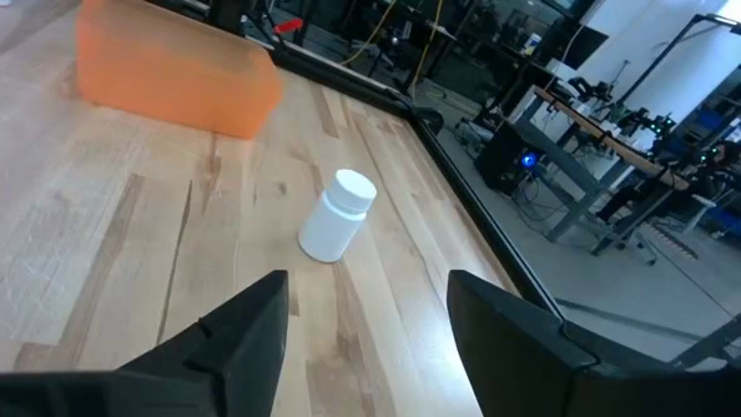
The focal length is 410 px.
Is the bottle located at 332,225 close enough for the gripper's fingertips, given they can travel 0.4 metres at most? yes
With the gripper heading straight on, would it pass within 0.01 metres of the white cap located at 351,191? no
